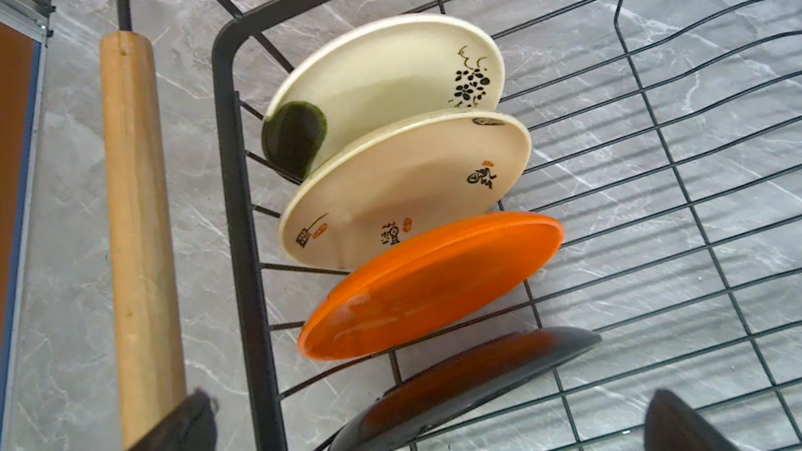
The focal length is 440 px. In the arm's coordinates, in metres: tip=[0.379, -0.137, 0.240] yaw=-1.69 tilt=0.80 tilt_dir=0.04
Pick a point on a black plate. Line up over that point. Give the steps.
Black plate: at (497, 366)
Spot straight below the gripper: (462, 377)
Error right in the image ~ 0.014 m
Error up in the image ~ 0.004 m
Image right, in the arm's axes = (cos(yaw), sin(yaw)) = (cos(-1.69), sin(-1.69)) = (-0.119, -0.993)
Image up, in the arm's axes = (-sin(yaw), cos(yaw)) = (0.993, -0.119)
Move = error right * image right + error up * image up = 0.014 * (-0.119, -0.993) + 0.004 * (0.993, -0.119) = (0.002, -0.014) m
Goal = tip + move = (0.379, -0.137) + (0.002, -0.014) = (0.381, -0.151) m
Length of the move = sqrt(0.002**2 + (-0.014)**2) = 0.014 m
Lined up to begin with (within 0.02 m)? 0.014 < 0.02, so yes
